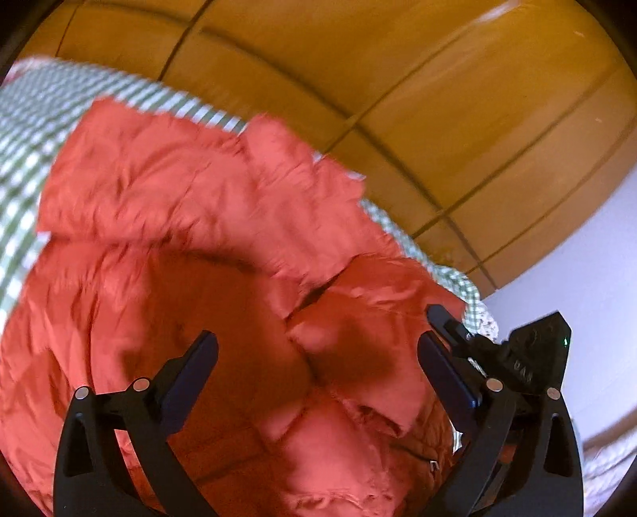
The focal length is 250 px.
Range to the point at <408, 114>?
About 42.5 cm from the camera.
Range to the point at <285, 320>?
About 19.0 cm from the camera.
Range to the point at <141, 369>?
About 10.8 cm from the camera.
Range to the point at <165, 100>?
About 27.4 cm from the camera.
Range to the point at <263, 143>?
About 30.3 cm from the camera.
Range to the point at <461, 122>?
About 42.6 cm from the camera.
